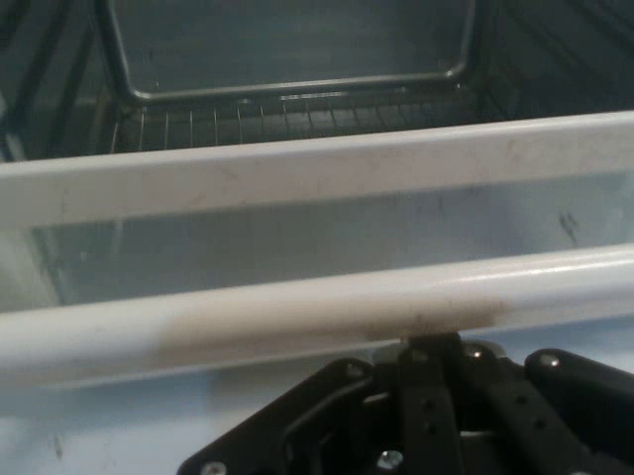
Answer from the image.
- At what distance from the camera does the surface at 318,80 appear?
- In this image, the depth of the surface at 318,80 is roughly 0.610 m.
